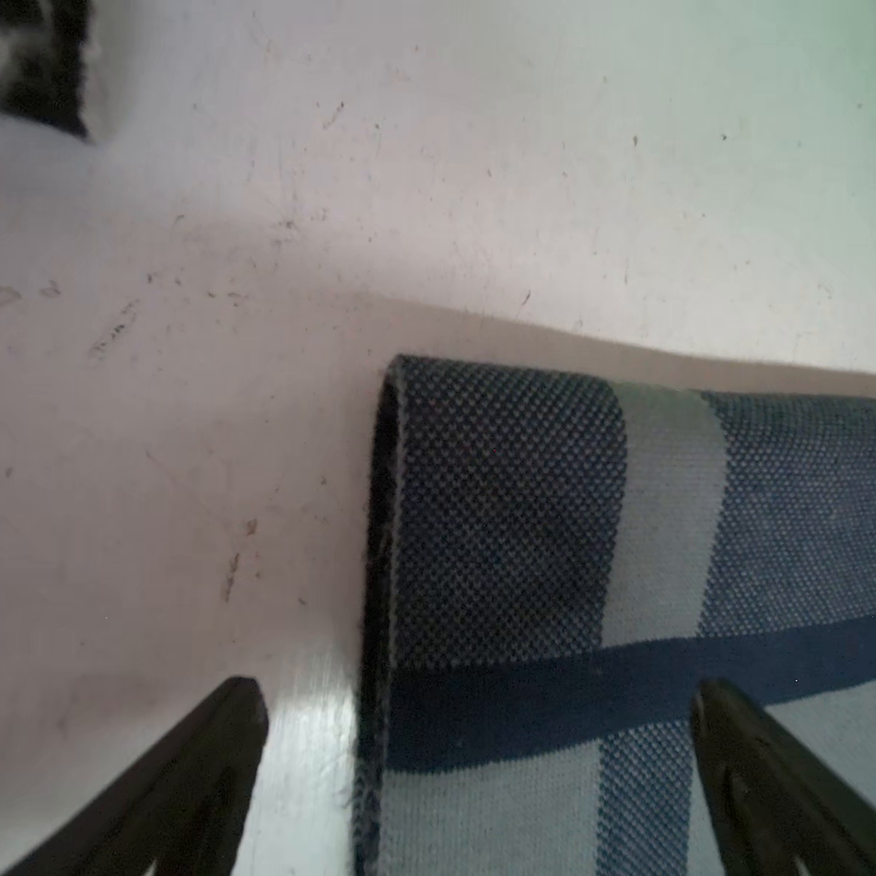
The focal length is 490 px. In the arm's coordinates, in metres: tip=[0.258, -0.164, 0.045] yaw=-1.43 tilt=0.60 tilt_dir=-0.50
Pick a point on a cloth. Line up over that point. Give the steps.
Cloth: at (620, 539)
Spot straight below the gripper: (449, 674)
Error right in the image ≈ 0.043 m
Error up in the image ≈ 0.025 m
Image right, in the arm's axes = (cos(yaw), sin(yaw)) = (cos(-1.43), sin(-1.43)) = (0.140, -0.990)
Image up, in the arm's axes = (-sin(yaw), cos(yaw)) = (0.990, 0.140)
Move = error right × image right + error up × image up = 0.043 × (0.140, -0.990) + 0.025 × (0.990, 0.140) = (0.031, -0.039) m
Goal = tip + move = (0.258, -0.164) + (0.031, -0.039) = (0.289, -0.203) m
Length of the move = √(0.031² + (-0.039)²) = 0.050 m
Lined up before moving (within 0.02 m)? 0.050 ≥ 0.02, so no
